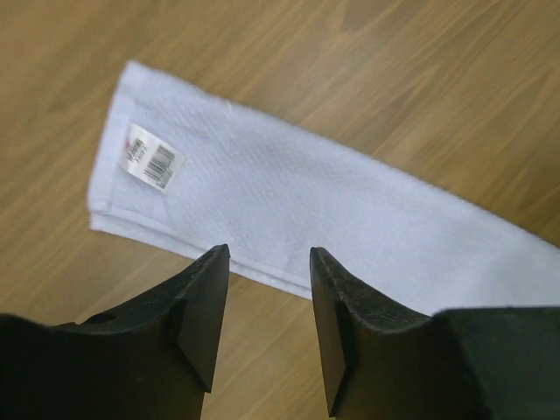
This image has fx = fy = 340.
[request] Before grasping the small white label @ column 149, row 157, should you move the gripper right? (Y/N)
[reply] N.
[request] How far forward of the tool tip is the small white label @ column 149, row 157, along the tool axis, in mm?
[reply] Roughly 113 mm.
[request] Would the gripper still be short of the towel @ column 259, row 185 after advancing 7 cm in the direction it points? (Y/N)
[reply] Y.
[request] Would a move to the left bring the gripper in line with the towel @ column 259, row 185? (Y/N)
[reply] Y.
